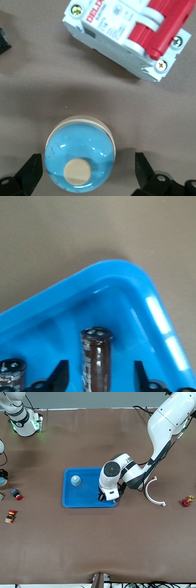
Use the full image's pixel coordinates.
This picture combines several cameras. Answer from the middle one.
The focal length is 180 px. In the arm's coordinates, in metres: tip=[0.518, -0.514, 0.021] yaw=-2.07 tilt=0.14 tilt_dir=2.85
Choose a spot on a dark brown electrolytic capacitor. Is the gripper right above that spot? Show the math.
Dark brown electrolytic capacitor: pixel (96, 361)
Where the gripper would land: (100, 373)
Error right in the picture ≈ -0.004 m
Error up in the picture ≈ 0.013 m
Picture right, in the arm's axes = (cos(yaw), sin(yaw)) = (cos(-2.07), sin(-2.07)) = (-0.479, -0.878)
Picture up, in the arm's axes = (-sin(yaw), cos(yaw)) = (0.878, -0.479)
Move = error right × picture right + error up × picture up = -0.004 × (-0.479, -0.878) + 0.013 × (0.878, -0.479) = (0.013, -0.003) m
New position = tip + move = (0.518, -0.514) + (0.013, -0.003) = (0.531, -0.517) m
Length of the move = √(0.013² + (-0.003)²) = 0.013 m
Lined up (within 0.02 m)? 0.013 < 0.02, so yes
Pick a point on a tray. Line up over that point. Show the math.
Tray: pixel (125, 272)
Where the gripper would land: (100, 373)
Error right in the picture ≈ 0.021 m
Error up in the picture ≈ 0.092 m
Picture right, in the arm's axes = (cos(yaw), sin(yaw)) = (cos(-2.07), sin(-2.07)) = (-0.479, -0.878)
Picture up, in the arm's axes = (-sin(yaw), cos(yaw)) = (0.878, -0.479)
Move = error right × picture right + error up × picture up = 0.021 × (-0.479, -0.878) + 0.092 × (0.878, -0.479) = (0.071, -0.063) m
New position = tip + move = (0.518, -0.514) + (0.071, -0.063) = (0.589, -0.577) m
Length of the move = √(0.071² + (-0.063)²) = 0.095 m
Already lined up (within 0.02 m)? 0.095 ≥ 0.02, so no
